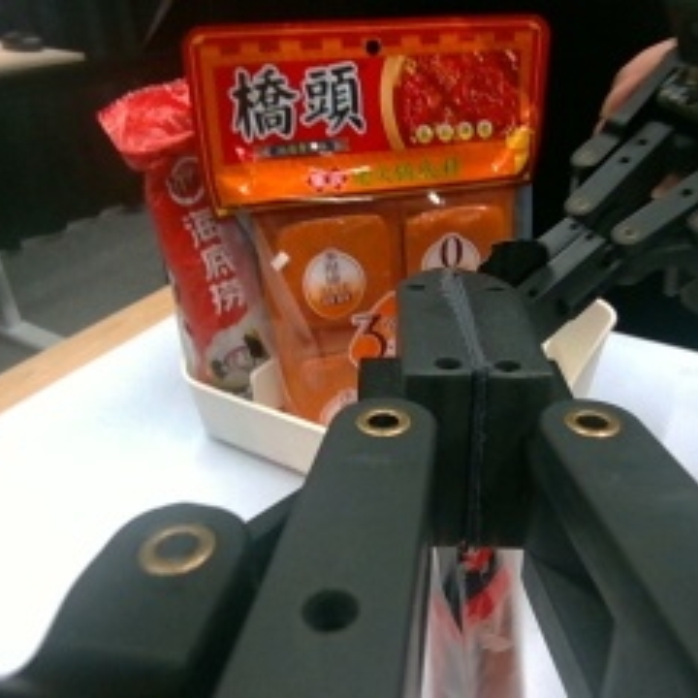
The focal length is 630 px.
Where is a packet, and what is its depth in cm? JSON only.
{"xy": [146, 120], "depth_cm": 29.3}
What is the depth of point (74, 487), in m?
0.37
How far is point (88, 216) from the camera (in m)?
2.41
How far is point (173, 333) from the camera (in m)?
0.52
